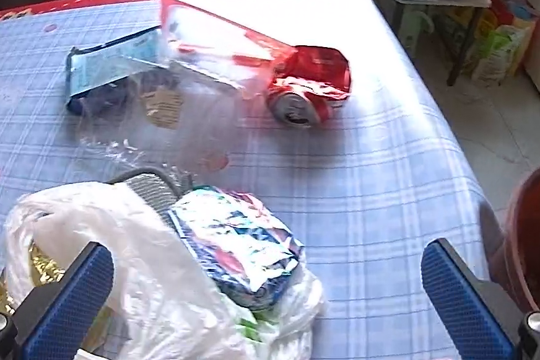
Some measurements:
I'm trying to tell which is farther from the camera, the crushed red can or the white bag at (188,341). the crushed red can
What's the minimum gripper opening that fits around the crushed red can? I need it in millimetres. 85mm
